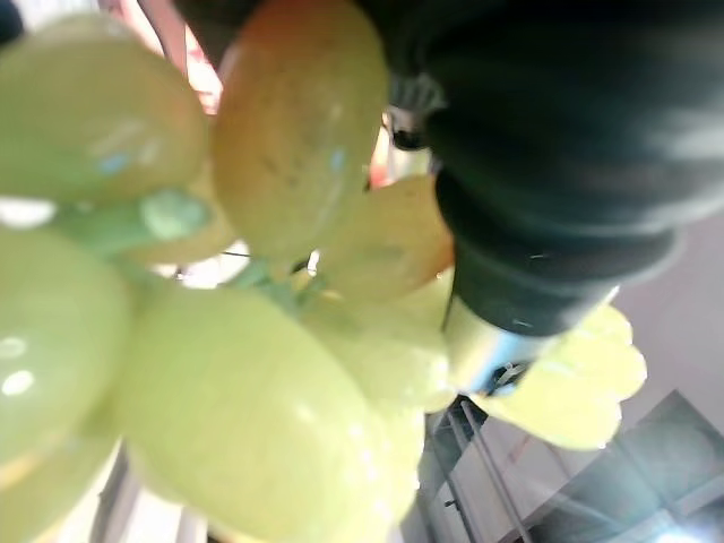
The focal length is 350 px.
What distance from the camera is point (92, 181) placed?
0.090 meters

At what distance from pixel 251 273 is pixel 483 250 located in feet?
0.218

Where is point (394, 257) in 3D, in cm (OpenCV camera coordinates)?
(0.8, -1.0, 10.3)

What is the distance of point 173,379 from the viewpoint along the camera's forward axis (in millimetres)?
84

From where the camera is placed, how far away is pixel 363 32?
67mm

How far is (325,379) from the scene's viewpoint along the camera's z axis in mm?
87

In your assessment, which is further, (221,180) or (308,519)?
(221,180)

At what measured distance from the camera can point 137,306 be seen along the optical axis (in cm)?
9.3

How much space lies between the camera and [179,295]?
0.090 metres

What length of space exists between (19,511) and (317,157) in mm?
104

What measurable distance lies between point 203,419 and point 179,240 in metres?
0.059

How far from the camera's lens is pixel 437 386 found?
97mm

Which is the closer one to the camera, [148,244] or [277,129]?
[277,129]

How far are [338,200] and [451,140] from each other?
39 millimetres

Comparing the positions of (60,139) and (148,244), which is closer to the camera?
(60,139)

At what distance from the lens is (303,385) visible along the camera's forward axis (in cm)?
8.4

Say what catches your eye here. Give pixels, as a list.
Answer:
- dark cover (542, 135)
- grapes (227, 396)

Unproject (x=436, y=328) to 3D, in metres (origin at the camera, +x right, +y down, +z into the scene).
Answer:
(0.019, 0.010, 0.097)
